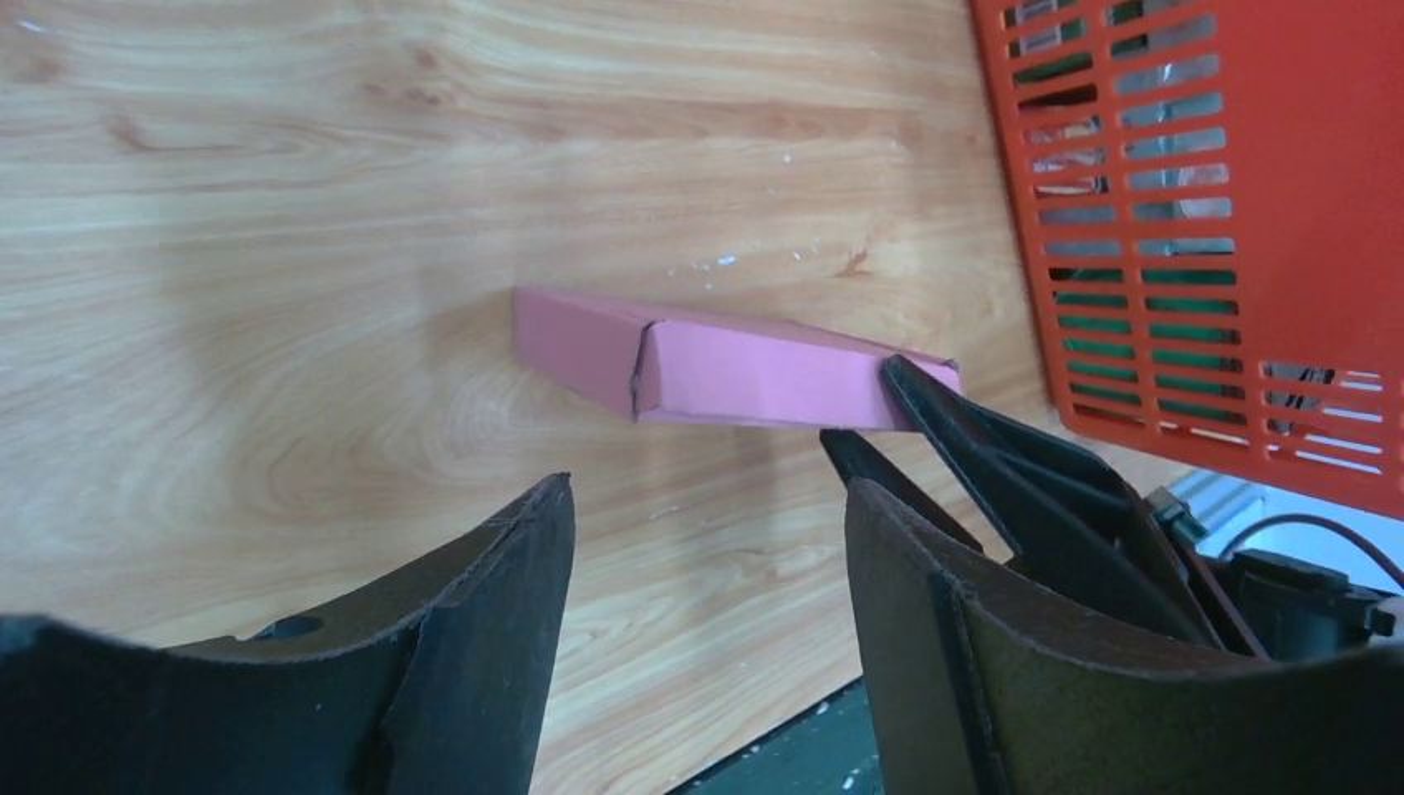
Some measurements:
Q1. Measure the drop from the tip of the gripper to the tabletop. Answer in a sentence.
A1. The drop is 112 millimetres.

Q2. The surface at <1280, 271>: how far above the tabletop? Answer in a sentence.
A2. Its height is 129 millimetres.

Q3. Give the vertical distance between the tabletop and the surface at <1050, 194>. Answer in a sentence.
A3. It's 27 millimetres up.

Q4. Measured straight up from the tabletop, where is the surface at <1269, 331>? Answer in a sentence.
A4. Its height is 124 millimetres.

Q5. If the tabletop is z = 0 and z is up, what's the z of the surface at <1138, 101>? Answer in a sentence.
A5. Its height is 80 millimetres.

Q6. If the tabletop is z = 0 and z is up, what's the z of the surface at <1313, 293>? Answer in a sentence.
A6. It's 140 millimetres up.

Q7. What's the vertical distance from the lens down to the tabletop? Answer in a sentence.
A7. It's 231 millimetres up.

